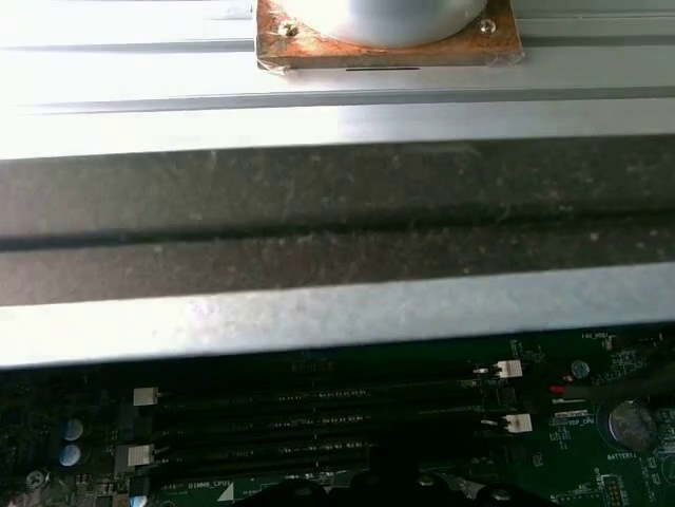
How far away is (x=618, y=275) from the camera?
0.127ft

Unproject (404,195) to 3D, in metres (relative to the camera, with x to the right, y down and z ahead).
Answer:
(0.006, -0.006, 0.038)

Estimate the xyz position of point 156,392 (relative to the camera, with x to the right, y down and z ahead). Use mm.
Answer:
(-69, 51, 157)

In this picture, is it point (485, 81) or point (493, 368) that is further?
point (485, 81)

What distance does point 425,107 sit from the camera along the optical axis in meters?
0.243

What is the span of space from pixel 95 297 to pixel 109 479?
167mm

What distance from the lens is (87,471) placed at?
0.535ft

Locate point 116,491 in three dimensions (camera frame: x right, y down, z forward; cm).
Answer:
(-8.7, 9.1, 16.1)

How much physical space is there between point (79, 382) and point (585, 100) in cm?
30.8

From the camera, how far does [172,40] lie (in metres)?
0.248

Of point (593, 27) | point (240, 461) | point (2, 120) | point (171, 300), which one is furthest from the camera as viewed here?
point (593, 27)

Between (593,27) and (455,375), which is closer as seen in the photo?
(455,375)

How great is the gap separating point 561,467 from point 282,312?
0.617 feet

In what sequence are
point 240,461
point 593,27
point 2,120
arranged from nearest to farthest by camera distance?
point 240,461 → point 2,120 → point 593,27

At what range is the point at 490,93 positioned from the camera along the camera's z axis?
24.8cm

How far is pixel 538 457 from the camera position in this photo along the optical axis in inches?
6.84

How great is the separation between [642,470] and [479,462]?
7.1cm

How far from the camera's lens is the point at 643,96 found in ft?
0.832

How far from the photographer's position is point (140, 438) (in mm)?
154

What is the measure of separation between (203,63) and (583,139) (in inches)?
9.85

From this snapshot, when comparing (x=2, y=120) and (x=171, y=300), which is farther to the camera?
(x=2, y=120)

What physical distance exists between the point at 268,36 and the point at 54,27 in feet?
0.425

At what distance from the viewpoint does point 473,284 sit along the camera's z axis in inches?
1.48
